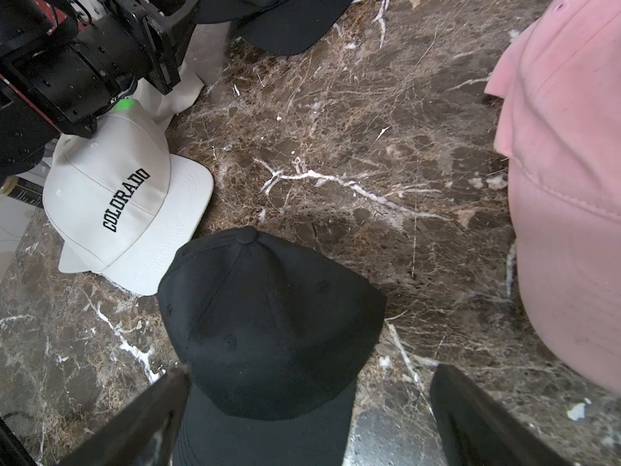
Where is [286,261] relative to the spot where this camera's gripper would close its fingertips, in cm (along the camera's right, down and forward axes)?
(-1.8, -3.1, 9.1)

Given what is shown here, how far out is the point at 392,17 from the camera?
0.979 feet

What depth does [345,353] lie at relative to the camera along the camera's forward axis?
0.575ft

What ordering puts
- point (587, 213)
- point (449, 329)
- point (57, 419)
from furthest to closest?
point (57, 419), point (449, 329), point (587, 213)

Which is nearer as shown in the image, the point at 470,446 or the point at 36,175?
the point at 470,446

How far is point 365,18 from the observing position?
0.316m

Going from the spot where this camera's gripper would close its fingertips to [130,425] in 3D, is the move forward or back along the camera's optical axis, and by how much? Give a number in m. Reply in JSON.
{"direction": "back", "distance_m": 0.029}

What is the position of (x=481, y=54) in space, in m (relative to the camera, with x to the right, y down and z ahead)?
(0.160, -0.156, 0.243)

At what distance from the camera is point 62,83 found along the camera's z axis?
241 millimetres

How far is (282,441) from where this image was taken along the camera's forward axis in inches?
8.09

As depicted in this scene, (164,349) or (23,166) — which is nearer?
(23,166)

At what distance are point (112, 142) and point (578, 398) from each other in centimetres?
45.6

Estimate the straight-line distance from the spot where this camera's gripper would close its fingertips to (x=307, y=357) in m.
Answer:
0.068

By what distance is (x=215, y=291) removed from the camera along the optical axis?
184 millimetres

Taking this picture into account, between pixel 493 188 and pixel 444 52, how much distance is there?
145 mm

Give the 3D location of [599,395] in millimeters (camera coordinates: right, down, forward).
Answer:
(172, 90, 154)

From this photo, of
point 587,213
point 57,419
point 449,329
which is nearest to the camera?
point 587,213

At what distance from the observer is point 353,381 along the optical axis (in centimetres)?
20.6

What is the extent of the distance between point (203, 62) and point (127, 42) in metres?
0.187

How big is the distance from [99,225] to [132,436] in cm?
31.9

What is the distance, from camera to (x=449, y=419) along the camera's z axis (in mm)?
85

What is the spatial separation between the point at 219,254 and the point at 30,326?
1.546ft

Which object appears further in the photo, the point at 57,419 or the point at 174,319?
the point at 57,419

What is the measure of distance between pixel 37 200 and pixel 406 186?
0.630 meters

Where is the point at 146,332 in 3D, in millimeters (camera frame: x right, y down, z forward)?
(-201, 113, 320)

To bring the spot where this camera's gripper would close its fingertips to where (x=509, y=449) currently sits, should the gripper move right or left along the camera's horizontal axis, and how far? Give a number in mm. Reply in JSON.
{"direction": "right", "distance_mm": 46}

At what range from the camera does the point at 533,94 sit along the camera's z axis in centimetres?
15.3
